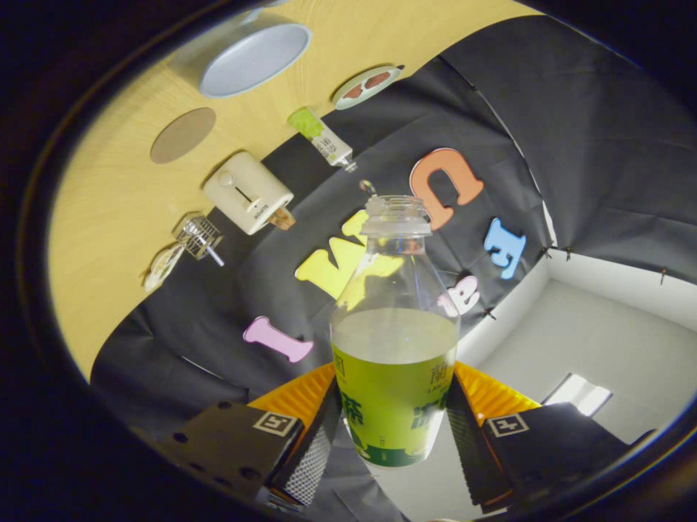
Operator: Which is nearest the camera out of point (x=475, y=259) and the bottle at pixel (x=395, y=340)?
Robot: bottle at pixel (x=395, y=340)
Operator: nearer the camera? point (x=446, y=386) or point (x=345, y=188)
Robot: point (x=446, y=386)
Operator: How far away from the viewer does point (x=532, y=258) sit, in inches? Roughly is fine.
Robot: 44
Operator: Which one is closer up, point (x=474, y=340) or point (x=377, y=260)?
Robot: point (x=377, y=260)
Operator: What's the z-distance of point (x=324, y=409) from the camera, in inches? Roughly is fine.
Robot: 3
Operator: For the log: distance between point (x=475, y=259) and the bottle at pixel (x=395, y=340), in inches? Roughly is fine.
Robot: 45
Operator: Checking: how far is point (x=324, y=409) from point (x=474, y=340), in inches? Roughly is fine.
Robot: 59
